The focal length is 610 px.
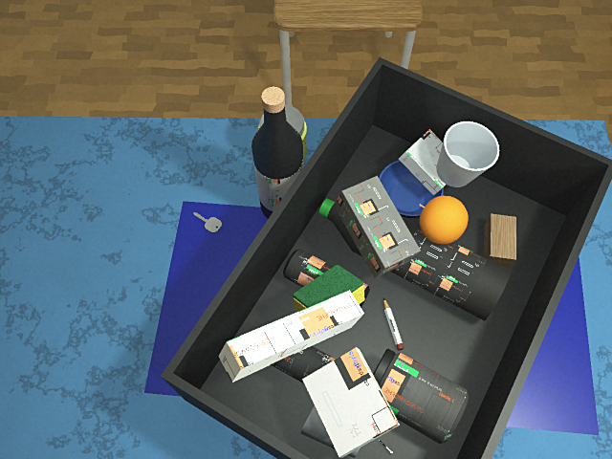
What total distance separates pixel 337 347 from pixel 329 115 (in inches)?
54.31

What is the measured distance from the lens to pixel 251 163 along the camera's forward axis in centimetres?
110.4

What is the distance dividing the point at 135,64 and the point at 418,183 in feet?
5.200

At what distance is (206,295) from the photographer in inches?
39.16

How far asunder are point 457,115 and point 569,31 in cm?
168.5

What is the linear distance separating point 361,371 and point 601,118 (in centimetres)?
178.6

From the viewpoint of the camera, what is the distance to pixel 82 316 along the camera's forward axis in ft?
3.219

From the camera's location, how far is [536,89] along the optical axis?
2243 mm

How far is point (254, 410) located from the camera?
35.95 inches

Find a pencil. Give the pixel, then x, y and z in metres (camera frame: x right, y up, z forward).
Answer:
(393, 326), at (0.138, -0.153, 0.958)

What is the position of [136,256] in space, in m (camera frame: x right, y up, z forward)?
(-0.286, -0.046, 1.026)

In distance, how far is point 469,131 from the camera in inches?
38.10

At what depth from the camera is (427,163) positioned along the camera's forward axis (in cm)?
100.5

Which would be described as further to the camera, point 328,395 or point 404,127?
point 404,127

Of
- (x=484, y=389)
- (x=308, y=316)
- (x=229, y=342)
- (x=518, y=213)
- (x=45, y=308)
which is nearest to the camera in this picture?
(x=229, y=342)

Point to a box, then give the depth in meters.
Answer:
[425, 161], 1.006 meters

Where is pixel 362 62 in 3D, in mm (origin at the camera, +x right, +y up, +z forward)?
(215, 631, 2301)

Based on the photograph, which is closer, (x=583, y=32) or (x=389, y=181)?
(x=389, y=181)

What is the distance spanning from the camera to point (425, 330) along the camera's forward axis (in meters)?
0.965
